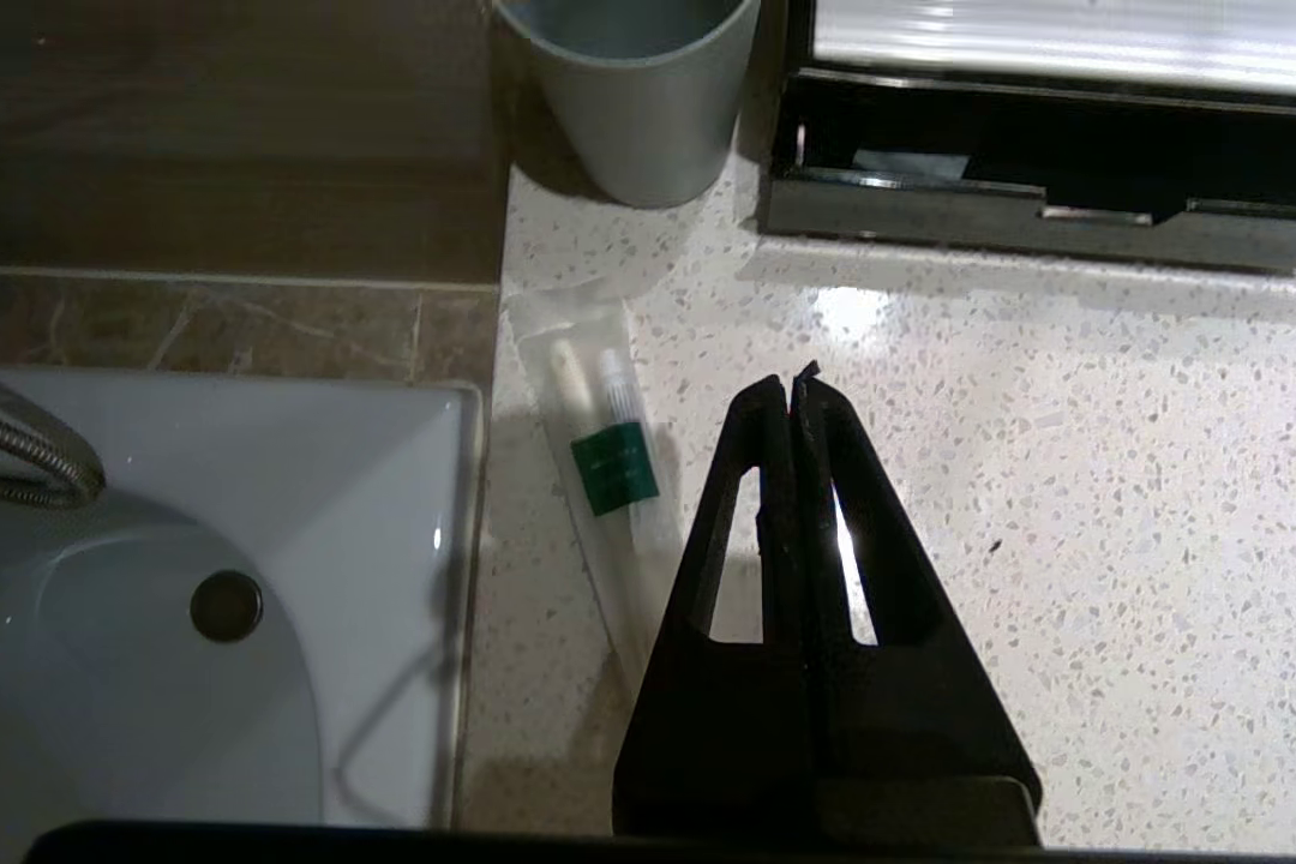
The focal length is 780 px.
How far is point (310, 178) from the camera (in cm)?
38.0
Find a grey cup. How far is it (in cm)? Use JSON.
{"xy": [628, 97], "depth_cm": 20.5}
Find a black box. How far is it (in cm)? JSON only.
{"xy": [1095, 203], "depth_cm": 26.3}
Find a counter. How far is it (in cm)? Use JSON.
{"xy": [1035, 503], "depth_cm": 28.9}
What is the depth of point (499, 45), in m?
0.27
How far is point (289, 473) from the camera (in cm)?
51.2
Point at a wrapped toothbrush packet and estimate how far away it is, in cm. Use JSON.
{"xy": [609, 468], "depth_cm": 27.5}
